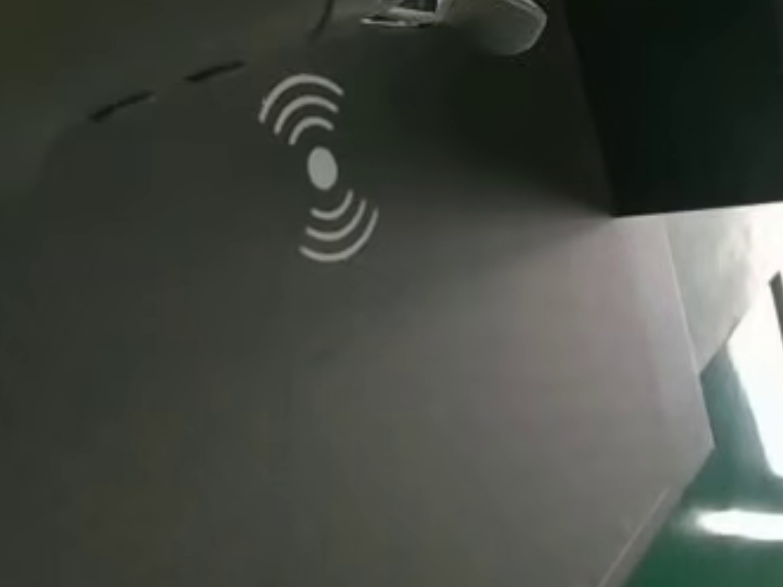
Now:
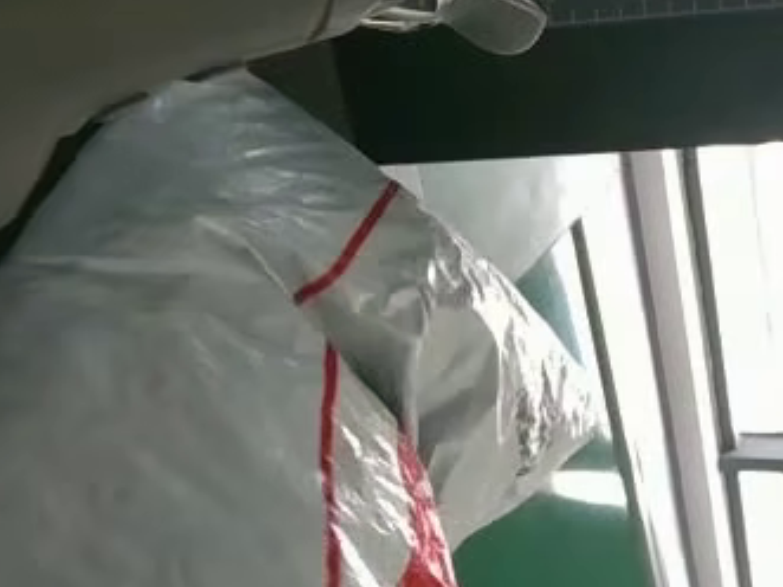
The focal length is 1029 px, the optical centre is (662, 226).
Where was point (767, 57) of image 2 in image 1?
out of view
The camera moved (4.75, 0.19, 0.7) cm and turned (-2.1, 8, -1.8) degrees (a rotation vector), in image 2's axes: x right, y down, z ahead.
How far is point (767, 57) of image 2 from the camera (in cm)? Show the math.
In image 1: out of view, so can't triangulate
Estimated depth ≈ 37.1 cm
